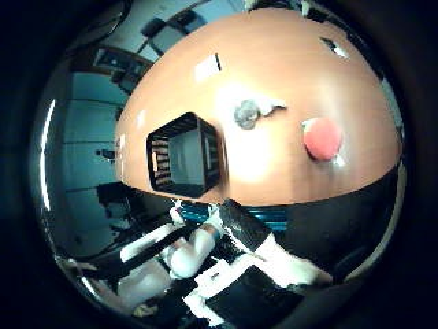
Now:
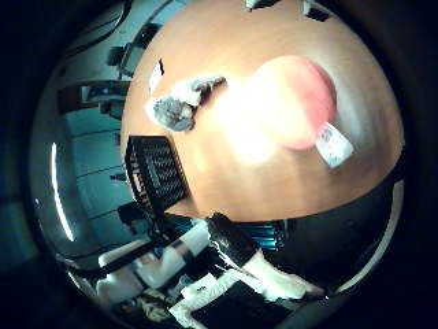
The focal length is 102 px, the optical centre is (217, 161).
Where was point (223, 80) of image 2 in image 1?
[287, 107]
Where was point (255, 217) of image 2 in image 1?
[283, 200]
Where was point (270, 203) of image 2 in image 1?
[295, 190]
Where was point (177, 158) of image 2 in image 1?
[222, 147]
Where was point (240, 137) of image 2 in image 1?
[287, 146]
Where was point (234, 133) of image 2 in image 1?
[285, 143]
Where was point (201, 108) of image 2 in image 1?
[263, 118]
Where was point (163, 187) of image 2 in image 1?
[211, 169]
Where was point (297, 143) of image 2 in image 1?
[324, 156]
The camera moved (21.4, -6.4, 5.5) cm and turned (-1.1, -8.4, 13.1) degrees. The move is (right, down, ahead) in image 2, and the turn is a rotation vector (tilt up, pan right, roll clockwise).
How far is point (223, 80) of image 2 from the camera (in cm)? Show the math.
Match in image 1: (287, 107)
Lens distortion: too large to triangulate
Estimated depth ≈ 19.7 cm
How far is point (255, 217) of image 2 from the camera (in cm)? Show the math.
Match in image 1: (283, 200)
Lens distortion: too large to triangulate
Estimated depth ≈ 22.0 cm
